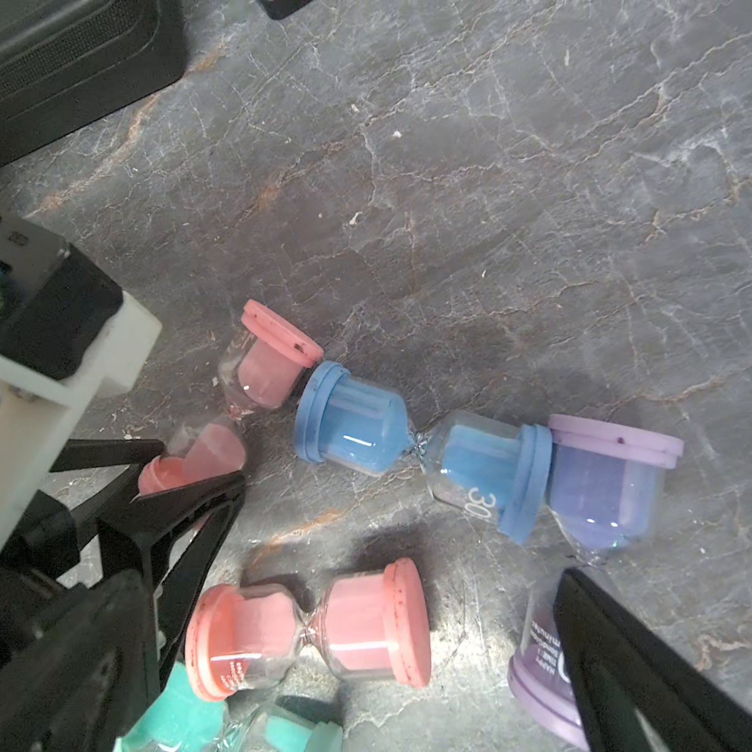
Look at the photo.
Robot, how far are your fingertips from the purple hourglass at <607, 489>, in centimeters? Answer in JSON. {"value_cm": 10.6}
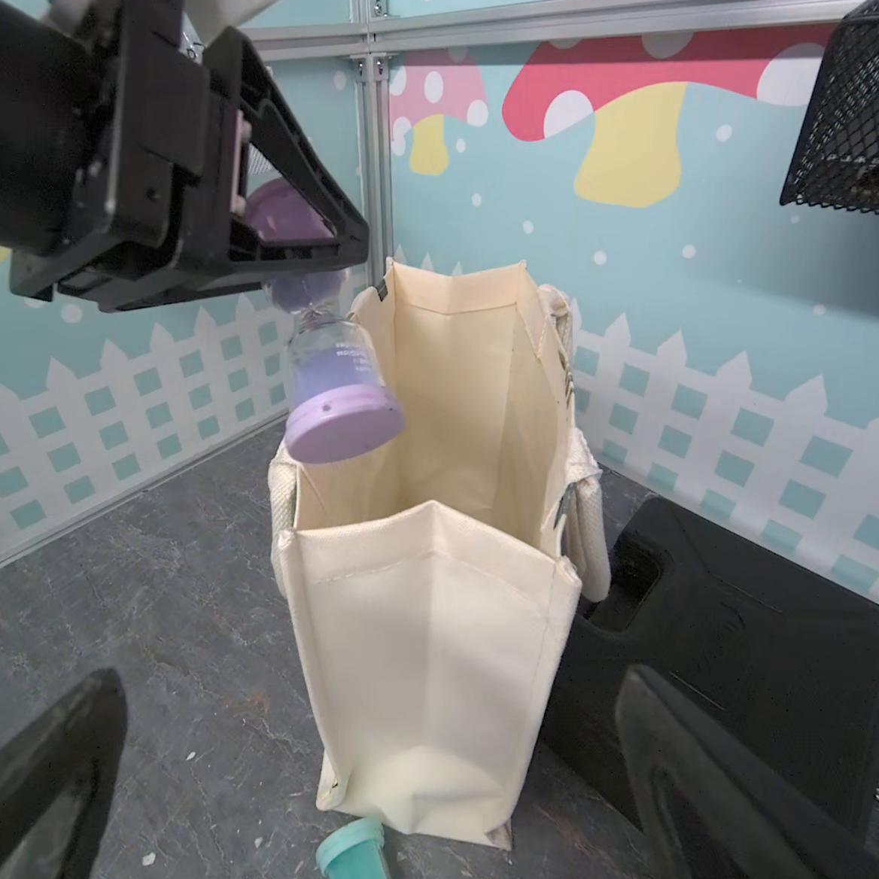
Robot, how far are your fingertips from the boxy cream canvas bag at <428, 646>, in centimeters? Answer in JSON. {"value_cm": 17.8}
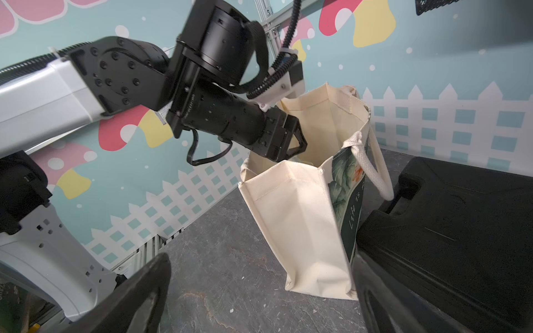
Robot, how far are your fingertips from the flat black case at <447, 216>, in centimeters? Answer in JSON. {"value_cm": 34.5}
